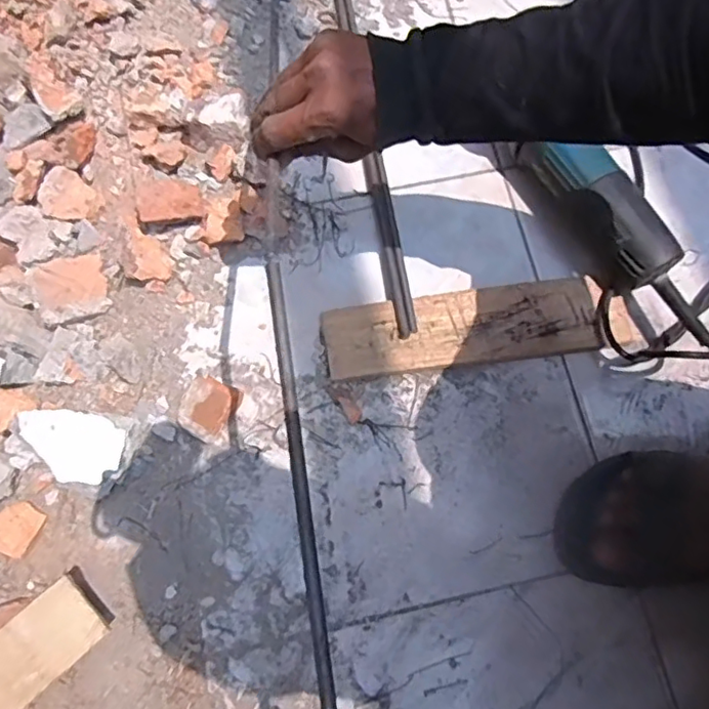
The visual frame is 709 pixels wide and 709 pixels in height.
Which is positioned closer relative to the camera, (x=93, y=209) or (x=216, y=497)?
(x=216, y=497)

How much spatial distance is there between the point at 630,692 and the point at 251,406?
15.73 inches

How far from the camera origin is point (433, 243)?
0.628 m

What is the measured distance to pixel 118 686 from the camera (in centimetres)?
51.1

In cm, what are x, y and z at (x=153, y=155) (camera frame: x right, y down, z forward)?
(-20.2, -20.0, 61.9)

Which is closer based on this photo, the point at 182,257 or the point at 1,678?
the point at 1,678

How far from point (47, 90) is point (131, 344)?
0.268m

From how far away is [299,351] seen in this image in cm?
58.8

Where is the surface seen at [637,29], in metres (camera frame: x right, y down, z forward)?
(0.160, -0.183, 0.348)

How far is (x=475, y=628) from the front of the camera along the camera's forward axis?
52.4 cm

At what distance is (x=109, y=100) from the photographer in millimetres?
647

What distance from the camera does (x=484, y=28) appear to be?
39.4cm

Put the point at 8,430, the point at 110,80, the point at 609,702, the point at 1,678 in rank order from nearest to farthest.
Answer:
the point at 1,678 → the point at 609,702 → the point at 8,430 → the point at 110,80

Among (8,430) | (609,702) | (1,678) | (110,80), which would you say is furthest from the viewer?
(110,80)

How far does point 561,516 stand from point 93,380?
451 mm

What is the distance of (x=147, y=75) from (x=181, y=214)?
0.182 m

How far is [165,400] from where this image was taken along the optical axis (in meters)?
0.574

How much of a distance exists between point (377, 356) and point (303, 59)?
0.876 feet

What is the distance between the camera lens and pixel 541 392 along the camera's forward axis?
0.585 m

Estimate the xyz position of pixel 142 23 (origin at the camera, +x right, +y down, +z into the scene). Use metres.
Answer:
(-0.227, -0.355, 0.662)

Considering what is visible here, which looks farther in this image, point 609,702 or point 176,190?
point 176,190

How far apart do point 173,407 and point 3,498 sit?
0.184 metres

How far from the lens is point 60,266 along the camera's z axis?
1.959 feet
